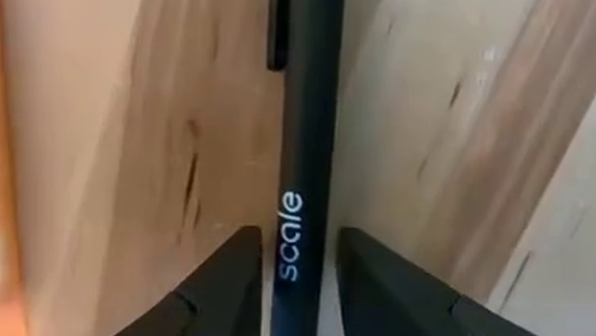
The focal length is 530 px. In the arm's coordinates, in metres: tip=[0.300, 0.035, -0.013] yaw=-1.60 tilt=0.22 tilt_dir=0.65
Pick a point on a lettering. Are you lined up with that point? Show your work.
Lettering: pixel (289, 238)
Where the gripper would land: (308, 253)
Offset right in the image ≈ -0.002 m
Offset up in the image ≈ 0.007 m
Image right, in the arm's axes = (cos(yaw), sin(yaw)) = (cos(-1.60), sin(-1.60)) = (-0.029, -1.000)
Image up, in the arm's axes = (-sin(yaw), cos(yaw)) = (1.000, -0.029)
Move = offset right × image right + offset up × image up = -0.002 × (-0.029, -1.000) + 0.007 × (1.000, -0.029) = (0.007, 0.002) m
New position = tip + move = (0.300, 0.035) + (0.007, 0.002) = (0.307, 0.037) m
Distance to move = √(0.007² + 0.002²) = 0.007 m
Lined up (within 0.02 m)? 0.007 < 0.02, so yes
